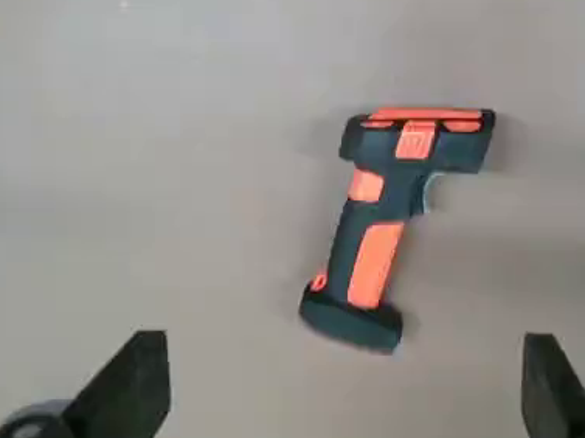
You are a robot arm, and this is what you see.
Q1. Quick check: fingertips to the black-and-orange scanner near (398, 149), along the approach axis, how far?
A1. 25.7 centimetres or so.

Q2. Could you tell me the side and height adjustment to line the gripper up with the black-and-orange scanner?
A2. I'd say 1.5 centimetres to the right and 1.6 centimetres up.

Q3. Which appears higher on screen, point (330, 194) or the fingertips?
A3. In the shot, point (330, 194) appears higher than the fingertips.

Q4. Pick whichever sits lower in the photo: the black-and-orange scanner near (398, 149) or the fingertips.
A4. The fingertips are lower in the photo.

